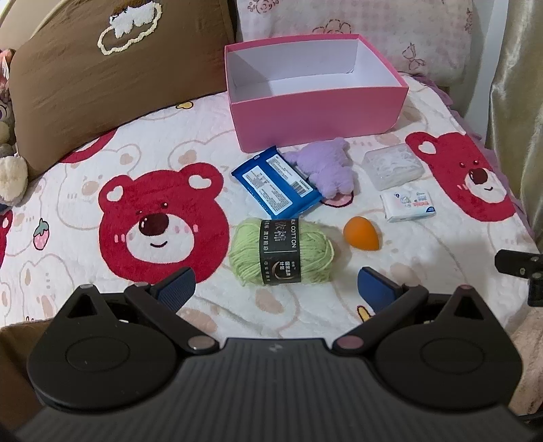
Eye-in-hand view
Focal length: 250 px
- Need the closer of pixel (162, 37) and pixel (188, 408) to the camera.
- pixel (188, 408)
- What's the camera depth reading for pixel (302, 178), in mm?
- 361 millimeters
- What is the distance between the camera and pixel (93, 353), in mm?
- 46 millimeters
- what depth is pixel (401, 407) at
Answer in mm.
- 35 millimeters
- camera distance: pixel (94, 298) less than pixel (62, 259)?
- yes
